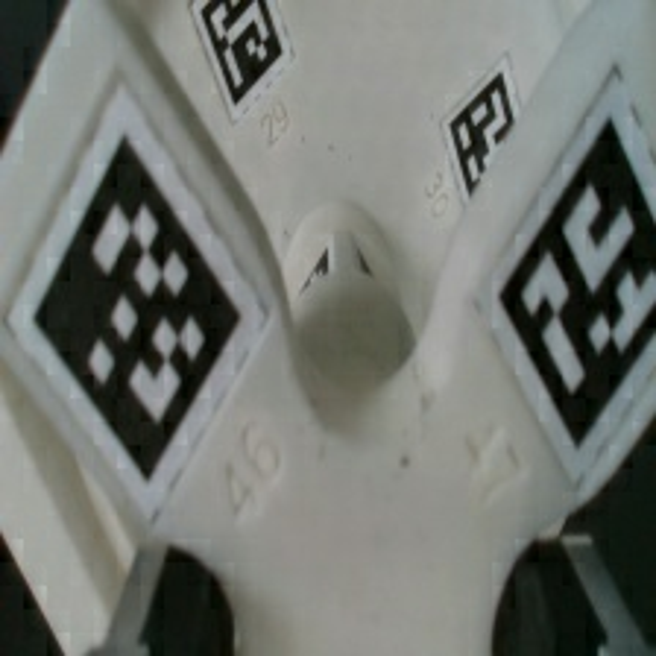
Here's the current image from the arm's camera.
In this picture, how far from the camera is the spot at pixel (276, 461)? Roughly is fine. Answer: 7 cm
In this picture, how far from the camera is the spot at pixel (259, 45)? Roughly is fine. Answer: 16 cm
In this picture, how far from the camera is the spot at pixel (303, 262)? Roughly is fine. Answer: 16 cm
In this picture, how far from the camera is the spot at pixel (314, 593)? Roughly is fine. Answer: 7 cm
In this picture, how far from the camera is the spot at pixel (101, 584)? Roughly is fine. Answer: 17 cm
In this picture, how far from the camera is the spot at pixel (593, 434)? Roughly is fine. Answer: 6 cm
